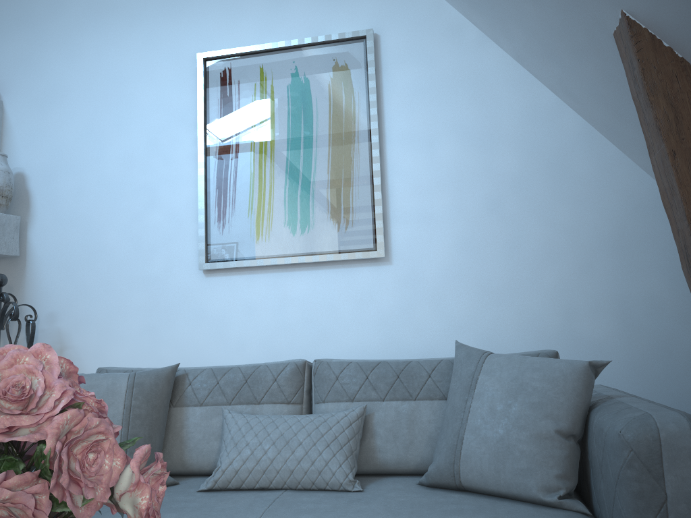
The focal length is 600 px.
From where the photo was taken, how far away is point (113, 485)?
1.50 feet

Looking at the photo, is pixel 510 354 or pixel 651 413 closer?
pixel 651 413

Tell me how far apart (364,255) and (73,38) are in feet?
7.08

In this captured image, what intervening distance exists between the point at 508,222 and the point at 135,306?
1959 mm

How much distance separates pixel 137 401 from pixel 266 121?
1.59 metres

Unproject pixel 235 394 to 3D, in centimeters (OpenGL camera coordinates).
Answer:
(-42, -52, -231)

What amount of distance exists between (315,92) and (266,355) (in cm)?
137

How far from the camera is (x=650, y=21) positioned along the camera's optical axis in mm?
1907

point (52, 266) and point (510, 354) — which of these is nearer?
point (510, 354)

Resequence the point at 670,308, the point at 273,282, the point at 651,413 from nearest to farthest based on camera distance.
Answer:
the point at 651,413
the point at 670,308
the point at 273,282

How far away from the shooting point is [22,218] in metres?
3.37

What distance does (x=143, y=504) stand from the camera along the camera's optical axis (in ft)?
1.47

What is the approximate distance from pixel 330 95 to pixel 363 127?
0.25m

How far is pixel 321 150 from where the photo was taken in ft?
9.97

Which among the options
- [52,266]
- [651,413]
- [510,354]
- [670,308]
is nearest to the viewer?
[651,413]

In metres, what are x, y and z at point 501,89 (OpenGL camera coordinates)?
(0.77, 0.83, -2.93)

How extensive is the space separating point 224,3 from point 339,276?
1657mm

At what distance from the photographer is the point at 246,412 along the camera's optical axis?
228 cm

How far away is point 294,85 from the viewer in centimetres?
311

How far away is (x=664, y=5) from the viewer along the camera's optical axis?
1802mm

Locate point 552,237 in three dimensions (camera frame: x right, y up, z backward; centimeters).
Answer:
(97, 10, -280)

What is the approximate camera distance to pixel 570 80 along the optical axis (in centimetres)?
265

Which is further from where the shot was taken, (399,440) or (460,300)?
(460,300)
